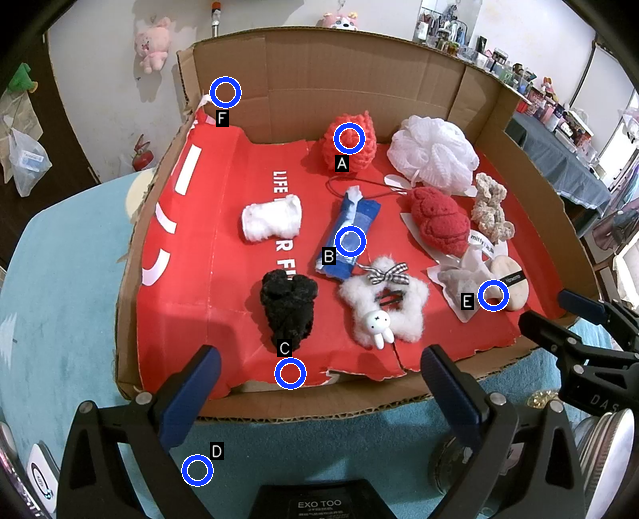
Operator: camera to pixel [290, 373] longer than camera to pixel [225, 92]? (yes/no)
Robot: no
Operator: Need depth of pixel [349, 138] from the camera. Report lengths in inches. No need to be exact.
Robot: 7 inches
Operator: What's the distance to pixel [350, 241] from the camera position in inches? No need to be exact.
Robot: 7 inches
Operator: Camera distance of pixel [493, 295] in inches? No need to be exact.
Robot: 6 inches
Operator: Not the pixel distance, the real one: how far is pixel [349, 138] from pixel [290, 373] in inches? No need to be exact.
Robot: 7 inches
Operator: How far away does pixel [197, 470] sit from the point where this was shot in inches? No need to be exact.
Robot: 4 inches
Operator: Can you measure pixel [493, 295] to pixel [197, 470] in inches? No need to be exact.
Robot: 10 inches
